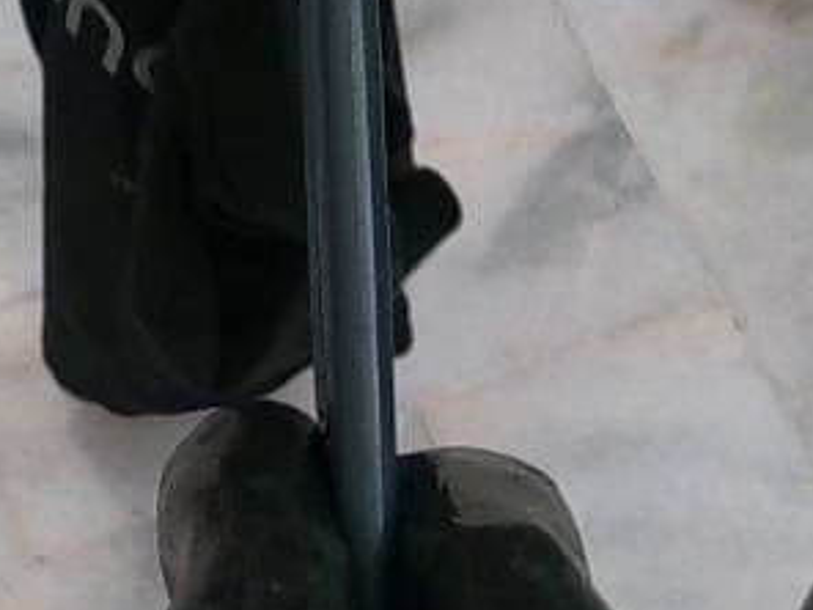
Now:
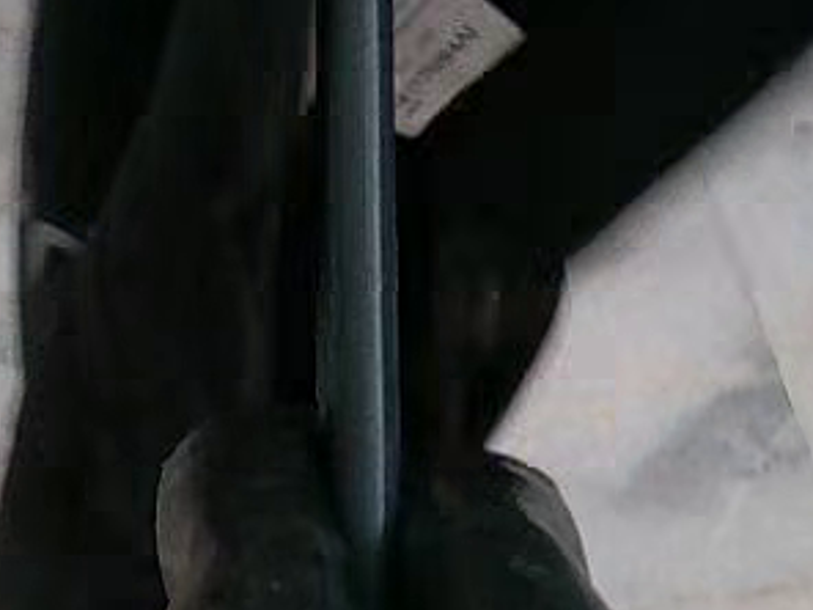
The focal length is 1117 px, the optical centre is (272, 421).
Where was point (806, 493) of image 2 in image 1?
[658, 222]
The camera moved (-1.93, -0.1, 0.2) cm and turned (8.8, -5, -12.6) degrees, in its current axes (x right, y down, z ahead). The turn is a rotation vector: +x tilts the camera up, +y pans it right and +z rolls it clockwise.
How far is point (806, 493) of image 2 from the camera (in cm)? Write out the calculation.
Same point in image 1: (658, 222)
Lens distortion: small
Corrected for the turn = (658, 222) rotated by (-8.8, 5, 12.6) degrees = (782, 492)
Shift in x = 782 - 806 = -24 px
Pixels from centre = 782 - 272 = 510 px
Depth = (focal length × move right - pixels from centre × move ahead) / shift = (1117 × (-1.93) - 510 × 0.2) / (-24) = (-2155.81 - 102) / (-24) = -2257.81 / (-24) = 94.1 cm
